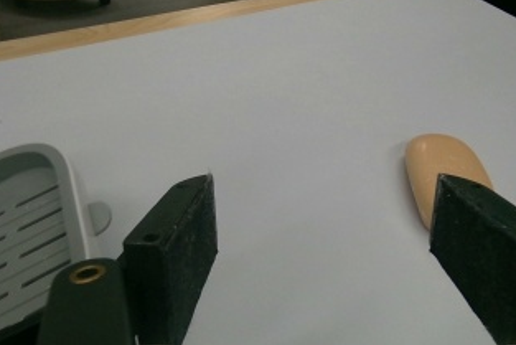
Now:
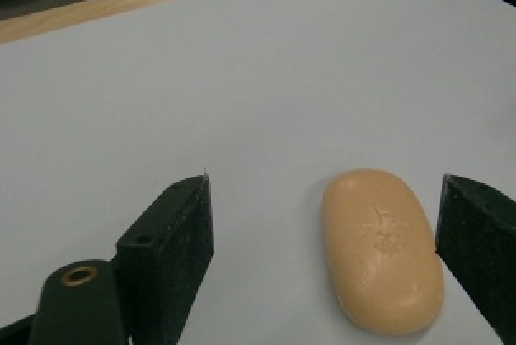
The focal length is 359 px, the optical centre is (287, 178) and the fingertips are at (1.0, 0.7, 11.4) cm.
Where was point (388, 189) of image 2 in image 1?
[452, 151]
